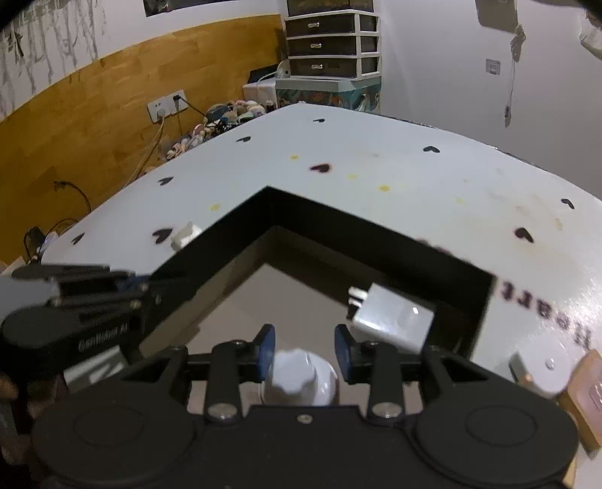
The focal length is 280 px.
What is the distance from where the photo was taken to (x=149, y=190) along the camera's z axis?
16.50 inches

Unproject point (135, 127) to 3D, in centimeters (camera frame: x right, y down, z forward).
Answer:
(-67.5, -52.5, 85.7)

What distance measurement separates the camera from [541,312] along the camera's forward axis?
0.192m

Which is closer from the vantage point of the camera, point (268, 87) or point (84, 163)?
point (84, 163)

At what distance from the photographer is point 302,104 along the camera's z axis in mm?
659

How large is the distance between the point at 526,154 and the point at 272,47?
4.156 ft

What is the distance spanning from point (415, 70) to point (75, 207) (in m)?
1.459

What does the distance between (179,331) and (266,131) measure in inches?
18.32

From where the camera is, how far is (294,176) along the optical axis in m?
0.388

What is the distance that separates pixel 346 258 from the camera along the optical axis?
9.15 inches

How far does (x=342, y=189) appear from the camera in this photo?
1.159ft

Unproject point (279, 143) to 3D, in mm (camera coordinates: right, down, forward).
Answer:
(-51, -217, 485)

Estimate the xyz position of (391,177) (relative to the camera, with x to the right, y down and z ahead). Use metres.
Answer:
(0.117, -0.116, 0.365)

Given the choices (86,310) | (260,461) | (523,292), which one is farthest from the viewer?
(523,292)

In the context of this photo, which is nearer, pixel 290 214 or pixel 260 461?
pixel 260 461

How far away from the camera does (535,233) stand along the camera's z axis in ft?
0.861

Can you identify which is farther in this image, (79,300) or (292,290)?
(292,290)

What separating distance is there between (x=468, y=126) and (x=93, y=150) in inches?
57.06

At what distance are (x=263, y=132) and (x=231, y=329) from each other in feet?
1.489

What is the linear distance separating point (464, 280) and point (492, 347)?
7.5cm

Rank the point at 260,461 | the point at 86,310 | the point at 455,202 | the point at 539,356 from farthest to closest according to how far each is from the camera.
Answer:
the point at 455,202 → the point at 539,356 → the point at 86,310 → the point at 260,461

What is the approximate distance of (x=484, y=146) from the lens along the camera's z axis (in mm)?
429

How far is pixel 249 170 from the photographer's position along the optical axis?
1.375 ft
